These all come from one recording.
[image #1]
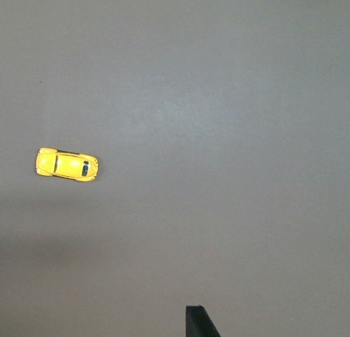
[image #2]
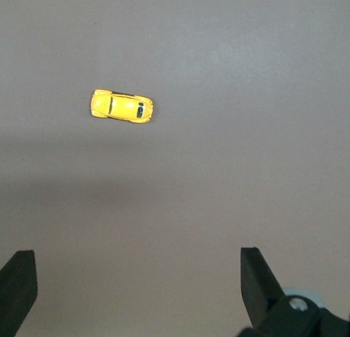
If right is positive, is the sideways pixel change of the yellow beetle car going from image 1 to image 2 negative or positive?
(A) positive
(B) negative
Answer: A
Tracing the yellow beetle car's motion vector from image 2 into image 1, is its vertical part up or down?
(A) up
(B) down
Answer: B
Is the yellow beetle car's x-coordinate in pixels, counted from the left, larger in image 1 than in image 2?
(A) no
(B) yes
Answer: A
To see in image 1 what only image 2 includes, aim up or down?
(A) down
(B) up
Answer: A
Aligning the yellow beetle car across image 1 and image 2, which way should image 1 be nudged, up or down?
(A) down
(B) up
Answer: B
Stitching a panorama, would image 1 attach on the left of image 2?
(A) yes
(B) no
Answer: B
